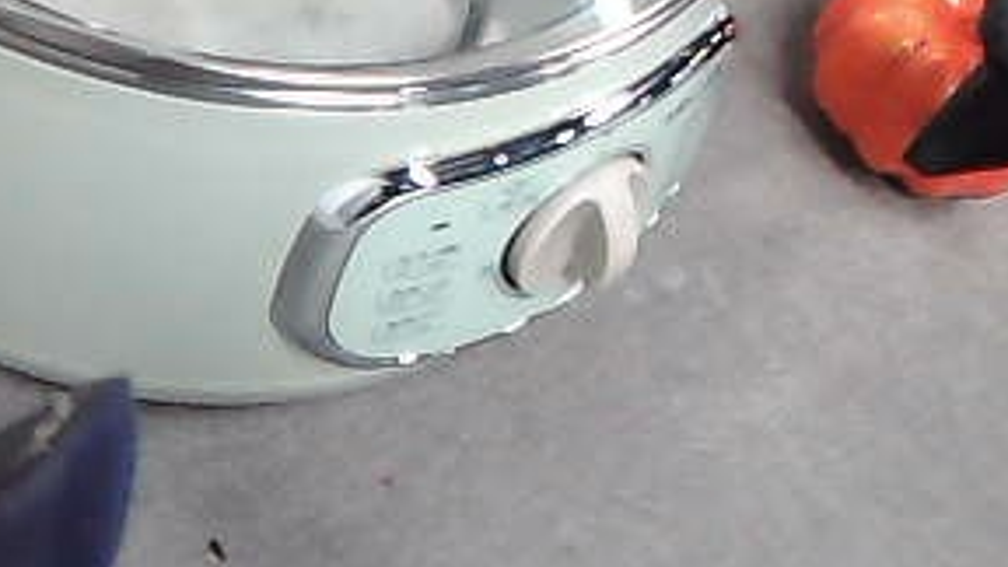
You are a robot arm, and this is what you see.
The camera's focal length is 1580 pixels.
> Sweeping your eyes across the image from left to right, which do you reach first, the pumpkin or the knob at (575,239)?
the knob
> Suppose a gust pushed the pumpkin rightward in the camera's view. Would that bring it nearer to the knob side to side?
no
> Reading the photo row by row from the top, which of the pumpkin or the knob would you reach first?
the pumpkin
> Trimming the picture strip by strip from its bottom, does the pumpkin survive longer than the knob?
yes
